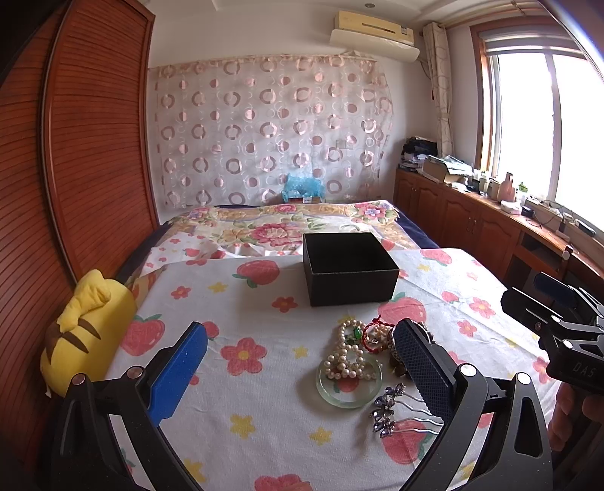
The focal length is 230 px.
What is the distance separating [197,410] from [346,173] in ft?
7.28

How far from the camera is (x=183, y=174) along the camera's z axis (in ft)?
6.21

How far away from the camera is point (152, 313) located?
0.976 ft

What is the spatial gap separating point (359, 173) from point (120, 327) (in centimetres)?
219.8

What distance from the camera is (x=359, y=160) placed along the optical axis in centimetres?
205.2

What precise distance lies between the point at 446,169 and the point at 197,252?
1756 millimetres

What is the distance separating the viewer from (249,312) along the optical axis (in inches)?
12.37

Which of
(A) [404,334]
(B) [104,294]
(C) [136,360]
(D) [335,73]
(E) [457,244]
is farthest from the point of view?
(D) [335,73]

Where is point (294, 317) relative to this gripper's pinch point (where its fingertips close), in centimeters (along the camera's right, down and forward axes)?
(-1.0, 4.8, 17.6)

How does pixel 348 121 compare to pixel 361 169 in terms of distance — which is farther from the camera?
pixel 361 169

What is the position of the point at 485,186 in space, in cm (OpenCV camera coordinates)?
(146.1, -55.6, 135.6)

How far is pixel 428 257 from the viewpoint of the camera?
0.45 m

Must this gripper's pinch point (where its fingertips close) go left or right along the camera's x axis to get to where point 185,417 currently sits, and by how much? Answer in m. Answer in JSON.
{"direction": "left", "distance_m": 0.116}

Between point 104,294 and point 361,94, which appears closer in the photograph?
point 104,294

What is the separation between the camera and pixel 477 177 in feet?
4.66

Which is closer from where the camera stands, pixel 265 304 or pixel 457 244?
pixel 265 304

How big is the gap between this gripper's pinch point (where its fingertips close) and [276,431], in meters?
0.14

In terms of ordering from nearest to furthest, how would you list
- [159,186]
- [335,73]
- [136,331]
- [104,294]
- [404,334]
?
[404,334]
[136,331]
[104,294]
[335,73]
[159,186]

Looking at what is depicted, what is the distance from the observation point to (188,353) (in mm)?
85

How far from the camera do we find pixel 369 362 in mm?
237

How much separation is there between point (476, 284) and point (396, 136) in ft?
7.03

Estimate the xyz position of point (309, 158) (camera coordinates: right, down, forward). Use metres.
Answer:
(0.070, -0.918, 2.047)

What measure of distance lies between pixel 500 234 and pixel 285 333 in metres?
1.44

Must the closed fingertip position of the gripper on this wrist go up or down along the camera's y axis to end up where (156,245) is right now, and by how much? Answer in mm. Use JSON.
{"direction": "up", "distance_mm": 88}

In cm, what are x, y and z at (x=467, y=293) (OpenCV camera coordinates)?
(30.1, 6.6, 34.0)

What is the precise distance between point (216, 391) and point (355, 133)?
2.23 meters

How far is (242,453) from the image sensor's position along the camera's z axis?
14.7cm
